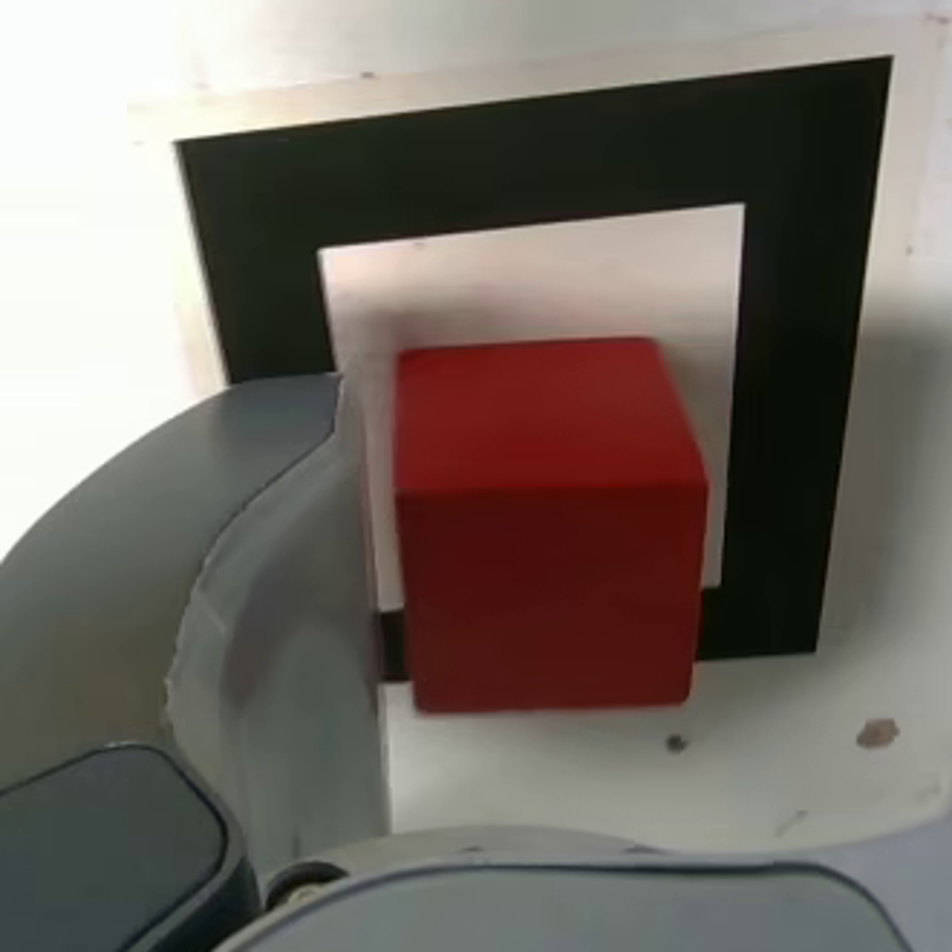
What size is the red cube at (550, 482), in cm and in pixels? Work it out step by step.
Real size ≈ 5.4 cm
Opposite edges: (546, 344), (559, 707)
Size in pixels = √((559 - 546)² + (707 - 344)²) = 363 px
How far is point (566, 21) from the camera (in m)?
0.15
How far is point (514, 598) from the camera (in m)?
0.15
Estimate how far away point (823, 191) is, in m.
0.16
